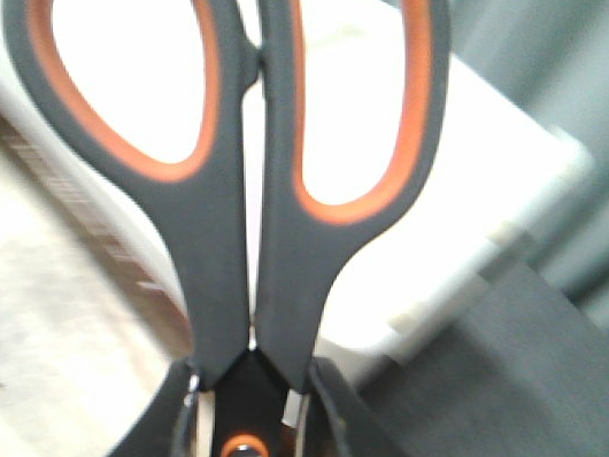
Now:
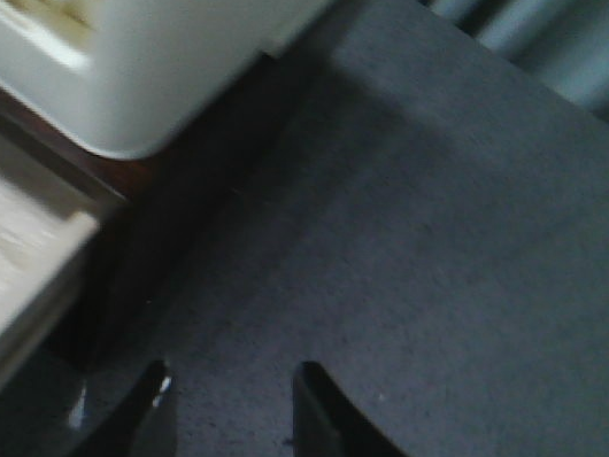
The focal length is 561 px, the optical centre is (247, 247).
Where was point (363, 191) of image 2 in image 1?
[457, 434]
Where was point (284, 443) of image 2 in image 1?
out of view
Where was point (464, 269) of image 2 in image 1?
out of view
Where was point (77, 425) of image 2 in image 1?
out of view
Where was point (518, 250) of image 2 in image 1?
out of view
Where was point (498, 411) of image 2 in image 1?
out of view
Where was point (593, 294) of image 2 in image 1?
out of view
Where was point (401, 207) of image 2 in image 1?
out of view
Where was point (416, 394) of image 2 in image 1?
out of view
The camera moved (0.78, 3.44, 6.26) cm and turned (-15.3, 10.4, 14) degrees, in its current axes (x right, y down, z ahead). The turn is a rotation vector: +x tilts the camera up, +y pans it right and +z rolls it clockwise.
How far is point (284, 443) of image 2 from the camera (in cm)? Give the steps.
Same point in image 1: out of view, so can't triangulate
Depth ≈ 35.7 cm
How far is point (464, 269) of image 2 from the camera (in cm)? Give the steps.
Same point in image 1: out of view, so can't triangulate
Depth ≈ 46.5 cm
